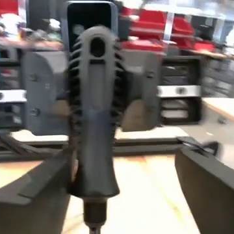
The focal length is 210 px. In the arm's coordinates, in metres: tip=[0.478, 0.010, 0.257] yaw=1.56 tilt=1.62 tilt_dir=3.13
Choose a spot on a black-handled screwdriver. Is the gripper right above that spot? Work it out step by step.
Black-handled screwdriver: at (93, 123)
Going straight down, the gripper lands at: (125, 154)
Offset right in the picture ~ -0.017 m
Offset up in the picture ~ -0.007 m (measured in the arm's xy plane; from this camera angle, the point appears above the landing spot)
Picture right, in the arm's axes = (cos(yaw), sin(yaw)) = (cos(1.56), sin(1.56)) = (0.011, 1.000)
Picture up, in the arm's axes = (-sin(yaw), cos(yaw)) = (-1.000, 0.011)
Move = offset right * picture right + offset up * picture up = -0.017 * (0.011, 1.000) + (-0.007) * (-1.000, 0.011) = (0.007, -0.017) m
New position = tip + move = (0.478, 0.010) + (0.007, -0.017) = (0.485, -0.007) m
Distance to move = sqrt(0.007**2 + (-0.017)**2) = 0.018 m
Lined up (within 0.02 m)? 0.018 < 0.02, so yes
